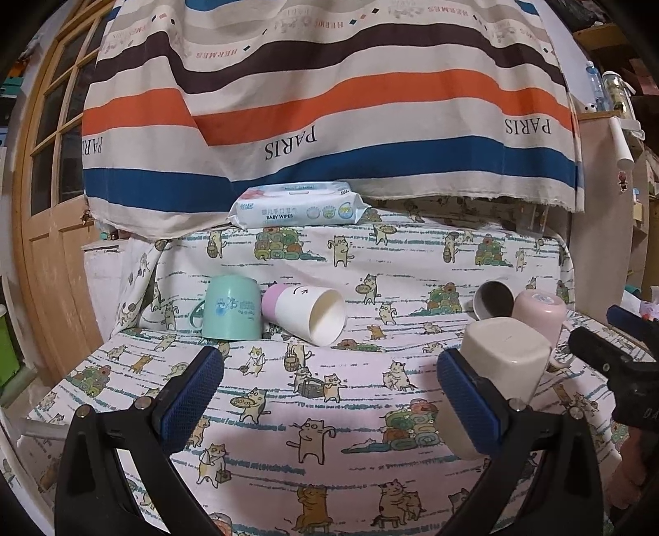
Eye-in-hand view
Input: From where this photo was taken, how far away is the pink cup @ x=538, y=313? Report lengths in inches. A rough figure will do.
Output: 9 in
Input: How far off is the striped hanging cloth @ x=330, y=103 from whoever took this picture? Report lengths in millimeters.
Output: 385 mm
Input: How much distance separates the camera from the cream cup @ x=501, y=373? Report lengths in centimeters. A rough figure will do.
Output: 12 cm
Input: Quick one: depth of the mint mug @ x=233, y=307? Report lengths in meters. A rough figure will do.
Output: 0.32 m
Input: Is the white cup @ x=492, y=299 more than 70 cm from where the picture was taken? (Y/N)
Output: N
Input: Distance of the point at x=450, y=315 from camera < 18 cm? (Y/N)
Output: N
